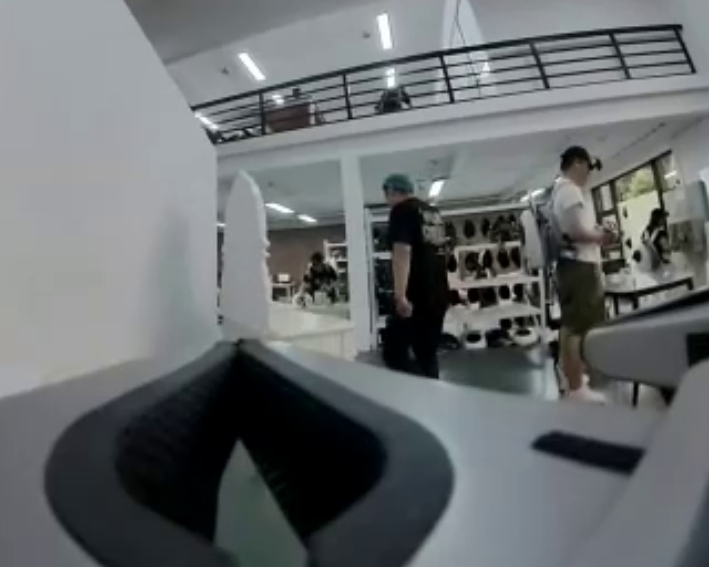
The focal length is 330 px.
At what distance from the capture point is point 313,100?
13.640 ft

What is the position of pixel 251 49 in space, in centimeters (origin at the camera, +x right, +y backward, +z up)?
(-163.6, -487.1, 420.1)

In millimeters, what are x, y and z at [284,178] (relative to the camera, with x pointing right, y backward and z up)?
(-994, -4790, 1556)

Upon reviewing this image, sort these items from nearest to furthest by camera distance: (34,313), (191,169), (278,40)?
(34,313)
(191,169)
(278,40)

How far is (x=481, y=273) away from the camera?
4.484 m

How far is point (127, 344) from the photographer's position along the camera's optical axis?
1423 mm

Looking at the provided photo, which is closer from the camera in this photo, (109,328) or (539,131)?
(109,328)

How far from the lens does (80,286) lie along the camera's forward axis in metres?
1.083

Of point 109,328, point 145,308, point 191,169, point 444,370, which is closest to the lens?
point 109,328

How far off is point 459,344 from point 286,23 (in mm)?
5240

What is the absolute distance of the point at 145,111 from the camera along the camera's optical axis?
4.799ft

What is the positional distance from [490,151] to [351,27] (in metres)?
3.218

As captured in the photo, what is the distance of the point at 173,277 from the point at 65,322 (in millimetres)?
873

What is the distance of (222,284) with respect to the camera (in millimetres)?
2004

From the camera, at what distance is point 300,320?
1.763m

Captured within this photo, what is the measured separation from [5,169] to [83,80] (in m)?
0.636

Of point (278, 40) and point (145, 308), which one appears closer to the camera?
point (145, 308)

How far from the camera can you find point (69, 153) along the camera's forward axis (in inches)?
36.60

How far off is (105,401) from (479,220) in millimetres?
4810

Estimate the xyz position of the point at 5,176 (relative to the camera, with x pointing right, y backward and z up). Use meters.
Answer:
(-1.088, -0.643, 0.277)

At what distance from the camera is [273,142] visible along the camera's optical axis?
410.3cm

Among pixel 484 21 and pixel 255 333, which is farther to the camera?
pixel 484 21

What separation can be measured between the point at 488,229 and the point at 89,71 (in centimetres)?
451.3
